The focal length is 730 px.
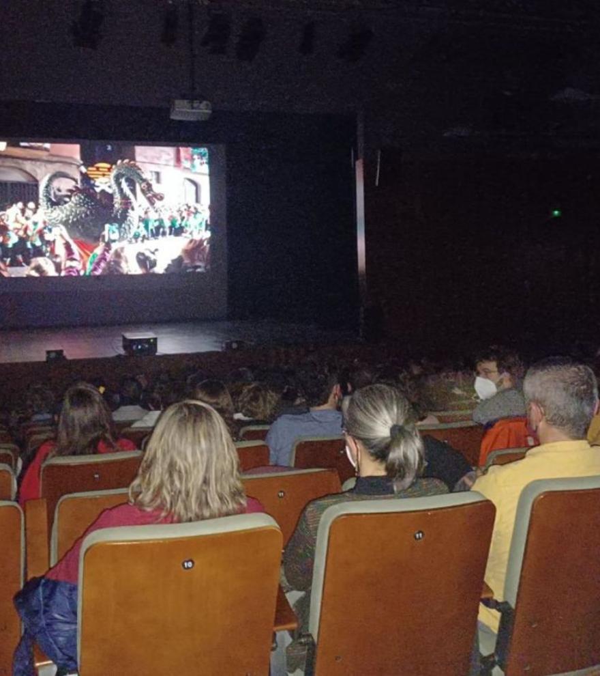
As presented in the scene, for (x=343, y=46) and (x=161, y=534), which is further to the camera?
(x=343, y=46)

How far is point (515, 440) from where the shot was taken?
3.23m

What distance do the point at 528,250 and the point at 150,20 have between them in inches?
245

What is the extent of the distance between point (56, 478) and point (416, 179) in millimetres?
8380

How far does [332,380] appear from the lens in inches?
151

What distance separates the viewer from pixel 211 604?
1.62m

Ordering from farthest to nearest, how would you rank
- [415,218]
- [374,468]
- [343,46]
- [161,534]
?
1. [415,218]
2. [343,46]
3. [374,468]
4. [161,534]

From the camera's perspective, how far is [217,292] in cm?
1298

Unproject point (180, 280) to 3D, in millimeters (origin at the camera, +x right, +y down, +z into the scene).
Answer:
(-2107, -1014, 12773)

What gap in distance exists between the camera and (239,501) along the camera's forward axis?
1.90m

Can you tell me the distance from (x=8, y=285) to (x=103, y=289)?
154 cm

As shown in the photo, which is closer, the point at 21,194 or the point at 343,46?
the point at 343,46

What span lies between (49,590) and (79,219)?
33.6 feet

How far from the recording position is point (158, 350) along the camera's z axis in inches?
383

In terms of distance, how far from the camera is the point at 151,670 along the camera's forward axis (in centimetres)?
162

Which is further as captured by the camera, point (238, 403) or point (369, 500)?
point (238, 403)

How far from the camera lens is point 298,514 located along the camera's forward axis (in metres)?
2.46

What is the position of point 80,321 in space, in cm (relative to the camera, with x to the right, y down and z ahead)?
(-378, -28, 1248)

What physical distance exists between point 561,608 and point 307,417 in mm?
1803

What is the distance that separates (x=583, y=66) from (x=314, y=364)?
5.52m

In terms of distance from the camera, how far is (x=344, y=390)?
17.1 ft

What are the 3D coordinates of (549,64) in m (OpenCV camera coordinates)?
(3.08, -3.37, 8.95)

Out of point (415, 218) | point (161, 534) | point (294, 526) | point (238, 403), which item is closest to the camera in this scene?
point (161, 534)
